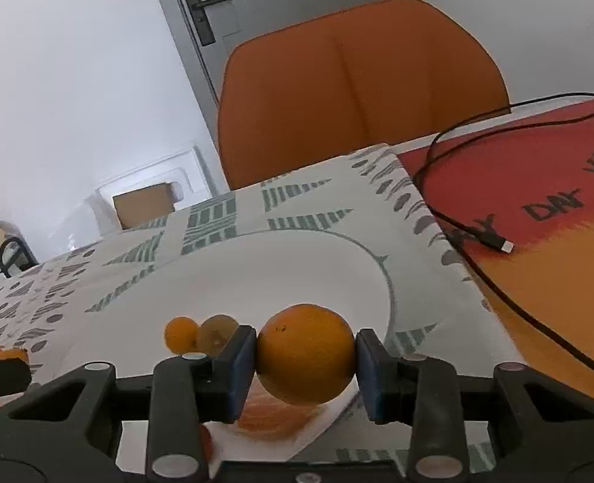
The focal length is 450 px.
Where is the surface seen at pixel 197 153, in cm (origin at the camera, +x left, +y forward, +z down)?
(38.9, 169.6, -33.8)

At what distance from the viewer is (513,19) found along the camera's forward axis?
92.4cm

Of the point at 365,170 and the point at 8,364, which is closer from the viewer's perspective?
the point at 8,364

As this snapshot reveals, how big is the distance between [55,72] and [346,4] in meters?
1.163

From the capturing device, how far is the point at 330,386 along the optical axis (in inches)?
4.75

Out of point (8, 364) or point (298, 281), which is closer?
point (8, 364)

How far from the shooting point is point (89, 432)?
0.066 meters

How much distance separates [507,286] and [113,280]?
350 mm

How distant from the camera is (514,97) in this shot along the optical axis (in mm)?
1089

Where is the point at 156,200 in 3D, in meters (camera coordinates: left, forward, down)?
(0.558, 1.727, -0.162)

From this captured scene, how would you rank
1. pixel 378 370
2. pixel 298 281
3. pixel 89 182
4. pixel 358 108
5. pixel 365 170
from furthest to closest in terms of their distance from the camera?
pixel 89 182 > pixel 358 108 > pixel 365 170 > pixel 298 281 > pixel 378 370

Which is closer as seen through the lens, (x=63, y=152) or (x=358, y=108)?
(x=358, y=108)

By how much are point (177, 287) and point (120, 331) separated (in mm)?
52

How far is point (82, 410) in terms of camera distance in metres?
0.070

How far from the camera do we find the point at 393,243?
31.0cm

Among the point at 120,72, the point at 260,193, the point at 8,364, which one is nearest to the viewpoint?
the point at 8,364

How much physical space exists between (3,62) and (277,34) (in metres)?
1.428

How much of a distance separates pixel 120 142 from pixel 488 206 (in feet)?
5.323

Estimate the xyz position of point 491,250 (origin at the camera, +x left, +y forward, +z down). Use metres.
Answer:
(-0.132, 0.286, 0.006)

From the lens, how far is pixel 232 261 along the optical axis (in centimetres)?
31.3

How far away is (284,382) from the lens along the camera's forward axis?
4.79 inches

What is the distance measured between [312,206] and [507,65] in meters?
0.952

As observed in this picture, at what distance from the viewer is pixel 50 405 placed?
2.98 inches
